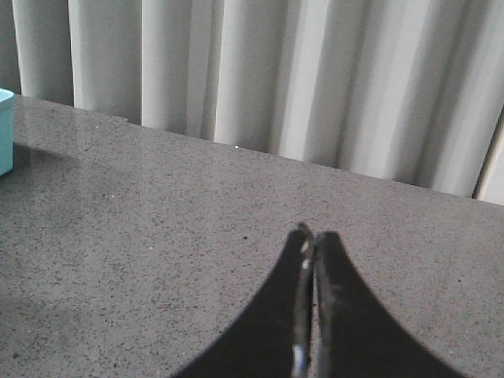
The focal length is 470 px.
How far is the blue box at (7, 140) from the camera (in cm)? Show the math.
True size ≈ 10.1 cm
Edge pixels: (7, 90), (7, 171)
Size in pixels = 171 − 90 = 81 px
Distance from the camera = focal length × true size / size in pixels = 470 × 10.1 / 81 = 58.6 cm
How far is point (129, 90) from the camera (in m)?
0.770
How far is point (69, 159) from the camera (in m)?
0.644
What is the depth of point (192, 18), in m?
0.706
